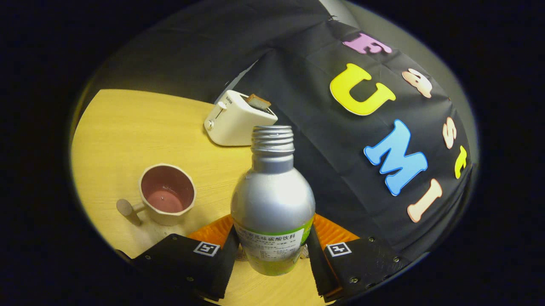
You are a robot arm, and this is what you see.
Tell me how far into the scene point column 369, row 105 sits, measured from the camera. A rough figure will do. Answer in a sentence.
Point column 369, row 105 has a depth from the camera of 491 mm.
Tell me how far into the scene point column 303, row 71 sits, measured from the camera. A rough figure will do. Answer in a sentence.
Point column 303, row 71 has a depth from the camera of 602 mm.
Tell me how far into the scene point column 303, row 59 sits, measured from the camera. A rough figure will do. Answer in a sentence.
Point column 303, row 59 has a depth from the camera of 589 mm.
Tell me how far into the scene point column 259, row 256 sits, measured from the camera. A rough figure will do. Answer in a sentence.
Point column 259, row 256 has a depth from the camera of 94 mm.
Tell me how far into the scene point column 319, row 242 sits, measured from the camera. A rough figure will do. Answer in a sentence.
Point column 319, row 242 has a depth from the camera of 83 mm.
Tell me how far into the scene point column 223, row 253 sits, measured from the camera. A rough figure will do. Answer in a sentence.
Point column 223, row 253 has a depth from the camera of 66 mm.
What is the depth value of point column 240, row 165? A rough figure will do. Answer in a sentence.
In this image, the depth of point column 240, row 165 is roughly 429 mm.
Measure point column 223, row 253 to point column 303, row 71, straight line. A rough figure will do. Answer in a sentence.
A string stretched from point column 223, row 253 to point column 303, row 71 would measure 835 mm.
